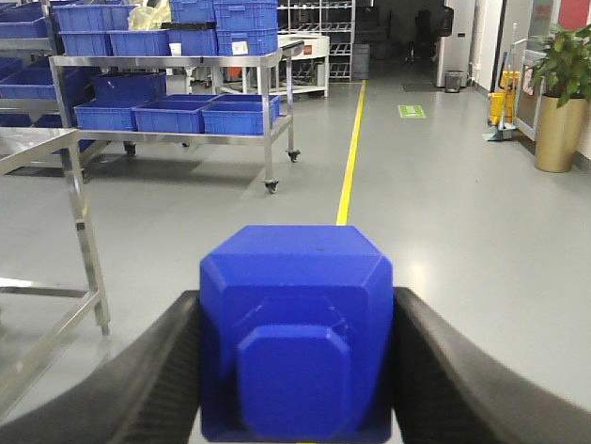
### Depth reading at the blue bin @ (294, 277)? Tell me briefly.
0.10m, roughly.

### The surface at (272, 277) — depth? Tell me briefly.
That's 0.10m.

### which one closer to camera, the surface at (48, 276) or the surface at (513, 325)? Tell me briefly.
The surface at (513, 325) is closest.

### What's the range from the camera to the surface at (424, 225)? Tell me briefly.
About 2.46m from the camera.

### If I'm looking through this camera, how far away is the surface at (256, 199)? Tell me briefly.
Around 2.86m.

### Is the gap between the camera and the surface at (520, 269) smaller than 1.1m? True or false?
False.

### I want to know how far the surface at (116, 277) is from the camera. Tell me briefly.
About 2.06m from the camera.

